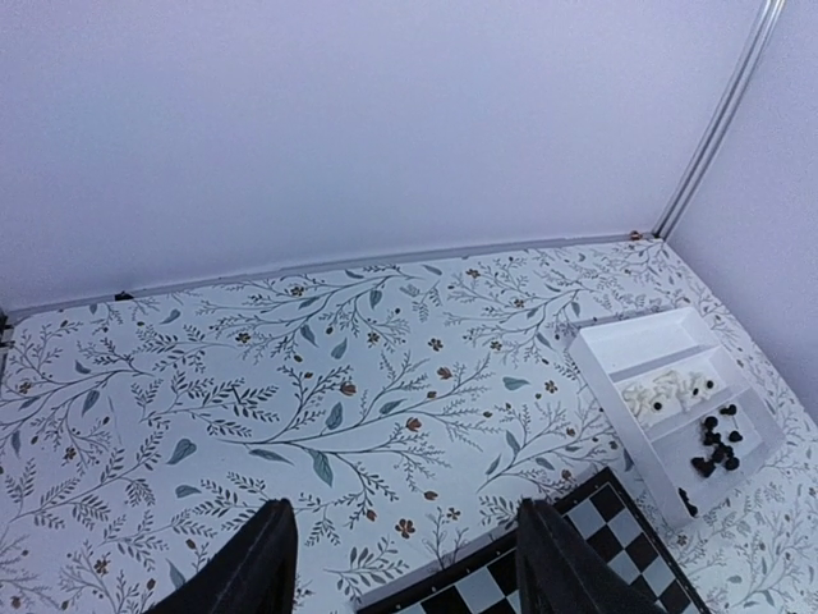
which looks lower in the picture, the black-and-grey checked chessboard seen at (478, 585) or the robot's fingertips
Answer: the black-and-grey checked chessboard seen at (478, 585)
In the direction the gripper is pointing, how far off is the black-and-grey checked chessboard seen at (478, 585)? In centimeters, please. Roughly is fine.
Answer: 11 cm
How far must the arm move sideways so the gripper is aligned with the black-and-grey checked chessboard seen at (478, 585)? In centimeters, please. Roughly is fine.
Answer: right 6 cm
